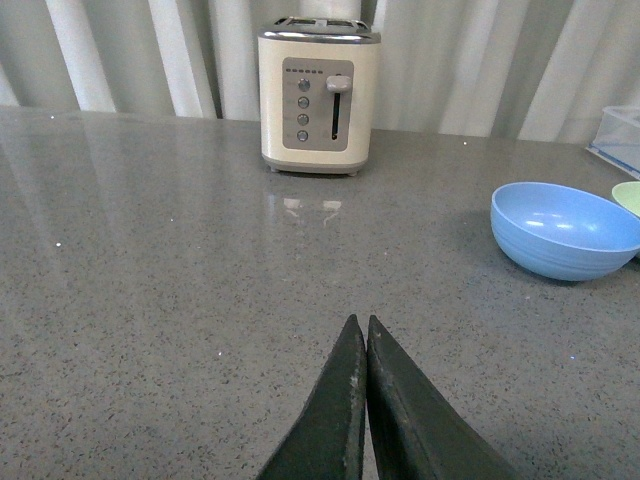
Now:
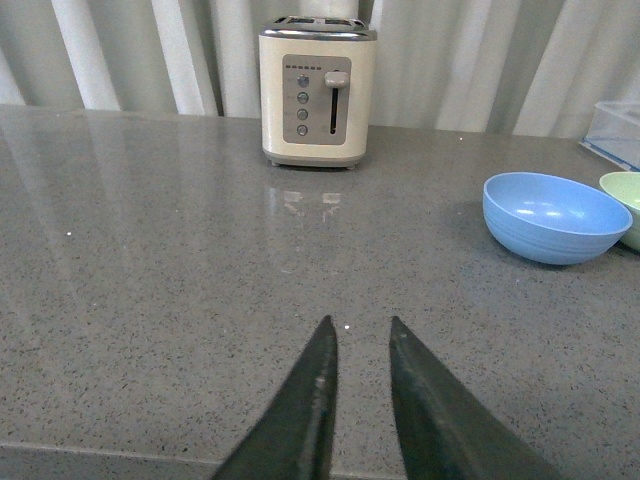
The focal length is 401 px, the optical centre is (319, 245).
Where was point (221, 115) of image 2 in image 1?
[220, 118]
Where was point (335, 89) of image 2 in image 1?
[337, 94]
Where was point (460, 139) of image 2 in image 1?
[464, 144]
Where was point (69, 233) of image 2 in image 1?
[58, 244]
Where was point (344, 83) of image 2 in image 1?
[346, 88]
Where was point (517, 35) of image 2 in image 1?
[523, 37]
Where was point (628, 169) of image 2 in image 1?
[638, 177]
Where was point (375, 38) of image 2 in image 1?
[378, 41]
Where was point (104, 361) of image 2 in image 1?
[90, 387]
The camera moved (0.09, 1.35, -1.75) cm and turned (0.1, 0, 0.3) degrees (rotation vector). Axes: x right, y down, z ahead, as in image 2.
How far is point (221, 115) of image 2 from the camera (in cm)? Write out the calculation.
Match in image 1: (220, 118)
Lens distortion: small
Corrected for the turn = (220, 118) rotated by (-0.1, 0, -0.3) degrees = (219, 119)
Shift in y = 119 - 115 = 4 px, too small to triangulate
Estimated depth ≈ 83.2 cm
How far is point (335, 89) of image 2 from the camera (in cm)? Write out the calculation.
Match in image 1: (337, 94)
Lens distortion: small
Corrected for the turn = (337, 94) rotated by (-0.1, 0, -0.3) degrees = (336, 95)
Shift in y = 95 - 89 = 6 px, too small to triangulate
Estimated depth ≈ 50.4 cm
